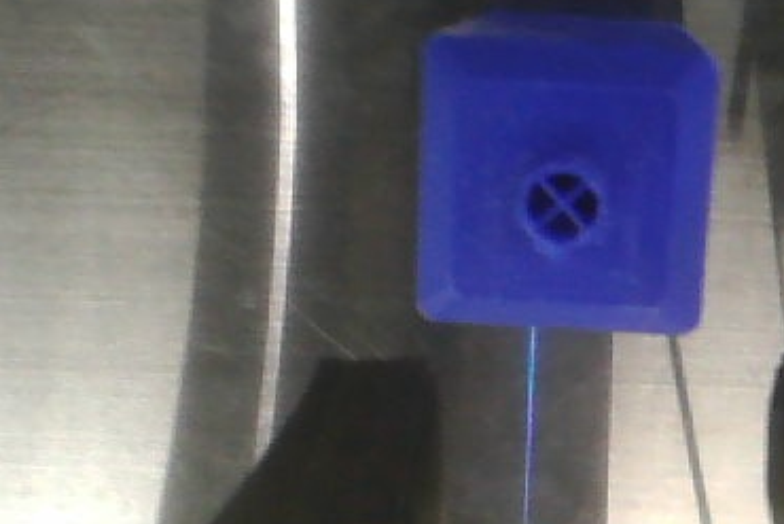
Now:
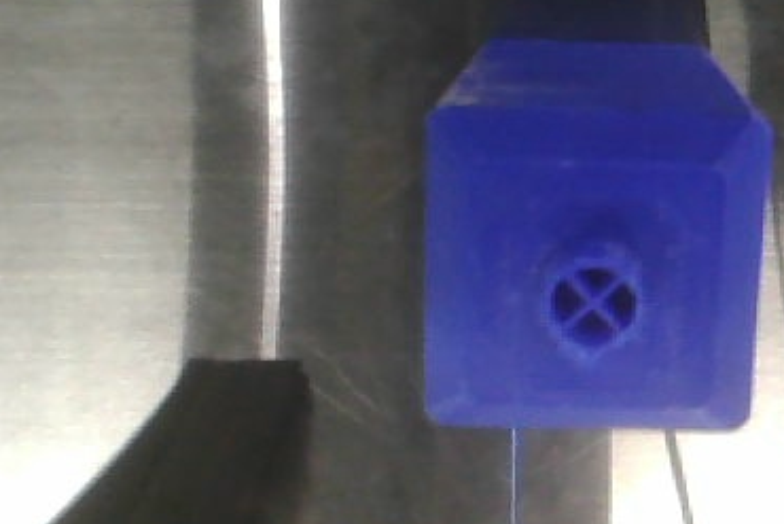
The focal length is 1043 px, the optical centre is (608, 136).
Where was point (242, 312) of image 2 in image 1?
[254, 256]
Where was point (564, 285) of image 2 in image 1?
[538, 188]
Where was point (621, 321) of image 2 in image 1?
[586, 221]
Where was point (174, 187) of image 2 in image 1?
[196, 139]
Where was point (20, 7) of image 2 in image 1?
out of view
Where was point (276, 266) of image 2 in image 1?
[285, 214]
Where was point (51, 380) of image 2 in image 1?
[76, 315]
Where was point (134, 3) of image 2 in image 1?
out of view
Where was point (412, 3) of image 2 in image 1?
out of view
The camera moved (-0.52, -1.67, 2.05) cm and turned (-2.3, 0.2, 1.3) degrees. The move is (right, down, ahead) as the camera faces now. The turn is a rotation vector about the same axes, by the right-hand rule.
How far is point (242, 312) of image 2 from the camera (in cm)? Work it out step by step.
Same point in image 1: (254, 256)
Lens distortion: small
With the camera's turn undone = (254, 256) rotated by (2.3, -0.2, -1.3) degrees = (254, 222)
Disparity in y = 222 − 312 = -90 px
Pixels from centre = 222 − 136 = 86 px
Depth = (focal length × move down − pixels from centre × move ahead) ÷ disparity = (1043 × (-1.67) − 86 × 2.05) ÷ (-90) = (-1741.81 − 176.3) ÷ (-90) = -1918.11 ÷ (-90) = 21.3 cm
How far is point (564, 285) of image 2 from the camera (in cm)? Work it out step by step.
Same point in image 1: (538, 188)
Lens distortion: small
With the camera's turn undone = (538, 188) rotated by (2.3, -0.2, -1.3) degrees = (535, 148)
Disparity in y = 148 − 285 = -137 px
Pixels from centre = 148 − 136 = 12 px
Depth = (focal length × move down − pixels from centre × move ahead) ÷ disparity = (1043 × (-1.67) − 12 × 2.05) ÷ (-137) = (-1741.81 − 24.6) ÷ (-137) = -1766.41 ÷ (-137) = 12.9 cm
